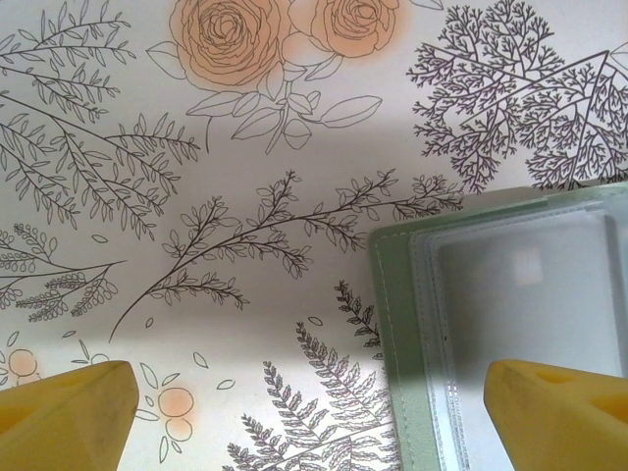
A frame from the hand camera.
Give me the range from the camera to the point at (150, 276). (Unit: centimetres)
13.2
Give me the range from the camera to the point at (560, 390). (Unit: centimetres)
7.4
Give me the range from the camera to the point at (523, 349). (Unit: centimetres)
12.2
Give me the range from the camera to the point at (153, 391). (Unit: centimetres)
13.5
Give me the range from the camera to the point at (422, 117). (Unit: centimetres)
12.3
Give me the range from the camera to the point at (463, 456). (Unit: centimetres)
12.9
